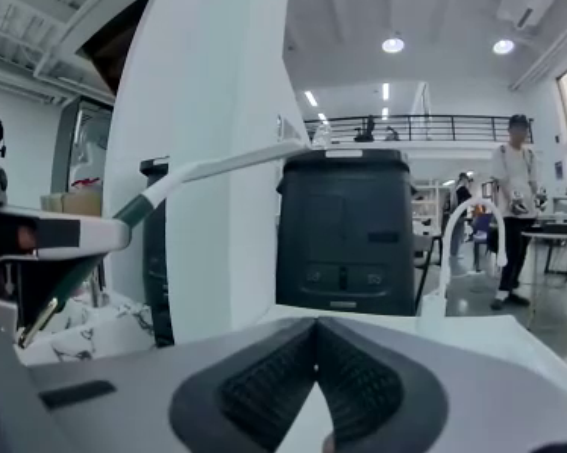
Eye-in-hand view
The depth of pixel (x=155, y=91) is 112 cm.
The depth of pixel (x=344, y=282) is 81 cm.
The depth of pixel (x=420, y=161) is 496 cm.
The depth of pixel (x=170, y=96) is 119 cm.
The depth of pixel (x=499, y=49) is 295 cm.
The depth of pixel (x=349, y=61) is 488 cm.
